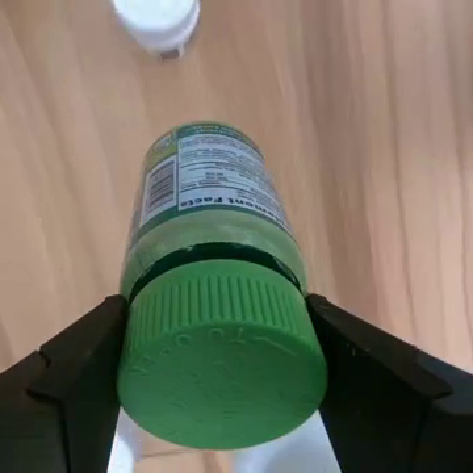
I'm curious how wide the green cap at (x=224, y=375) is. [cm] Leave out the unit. 3.9
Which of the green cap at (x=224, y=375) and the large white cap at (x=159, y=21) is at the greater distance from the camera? large white cap
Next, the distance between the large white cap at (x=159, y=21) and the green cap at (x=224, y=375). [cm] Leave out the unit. 13.5
